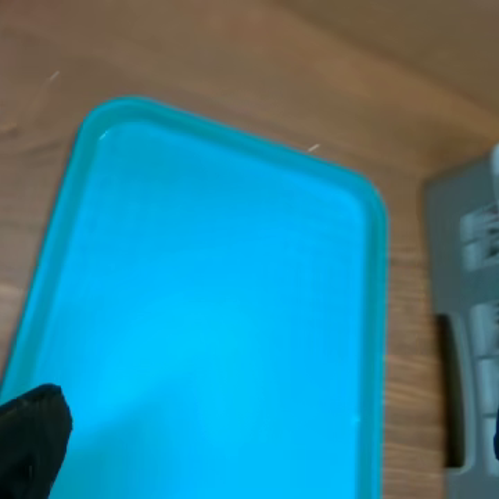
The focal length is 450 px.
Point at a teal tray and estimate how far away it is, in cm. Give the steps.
Pixel: (201, 331)
Edges: (28, 296), (384, 306)
Apparent size = √((384 - 28)² + (306 - 296)²) = 356 px
True size ≈ 30.6 cm
Distance = focal length · true size / apparent size = 450 · 30.6 / 356 = 38.7 cm
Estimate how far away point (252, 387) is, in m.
0.377
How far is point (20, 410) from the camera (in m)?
0.078
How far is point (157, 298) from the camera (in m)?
0.361
